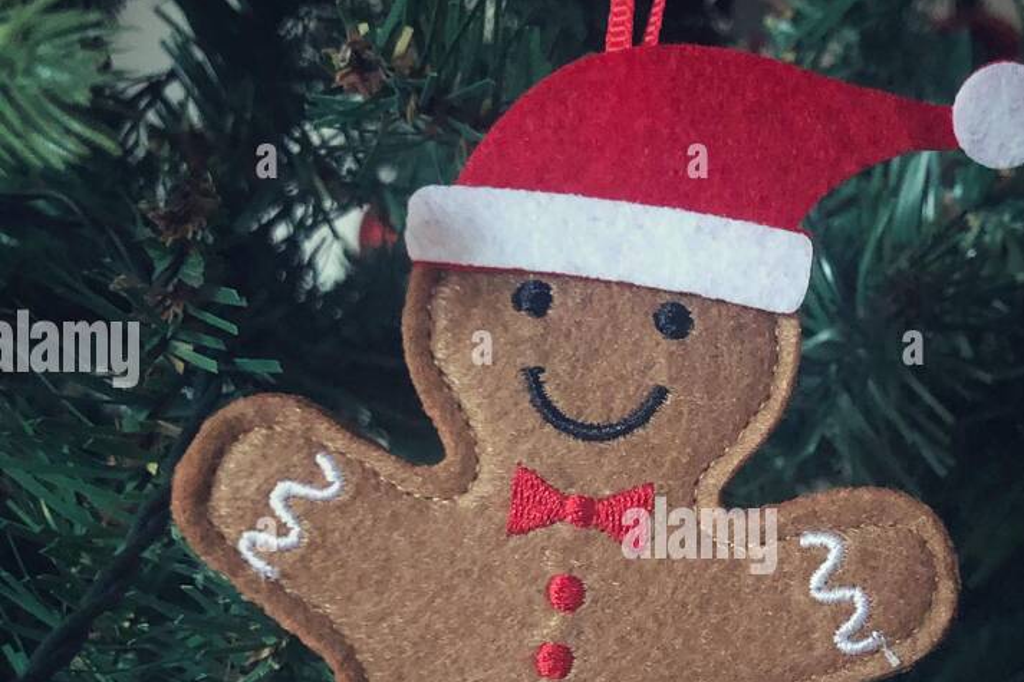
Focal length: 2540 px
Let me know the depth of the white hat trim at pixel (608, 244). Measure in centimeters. 27.9
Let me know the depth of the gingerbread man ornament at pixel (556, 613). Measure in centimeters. 28.5
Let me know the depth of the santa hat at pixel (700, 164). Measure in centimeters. 28.0
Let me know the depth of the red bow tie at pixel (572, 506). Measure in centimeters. 28.3
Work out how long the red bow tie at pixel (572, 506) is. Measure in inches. 0.6
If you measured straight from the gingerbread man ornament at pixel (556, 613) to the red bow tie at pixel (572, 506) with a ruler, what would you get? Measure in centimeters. 1.2
